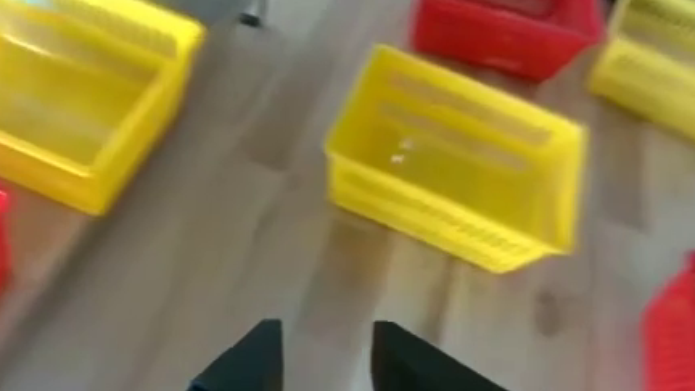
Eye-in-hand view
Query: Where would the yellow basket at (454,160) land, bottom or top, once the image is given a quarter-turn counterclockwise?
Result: top
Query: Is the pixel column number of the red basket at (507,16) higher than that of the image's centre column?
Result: yes
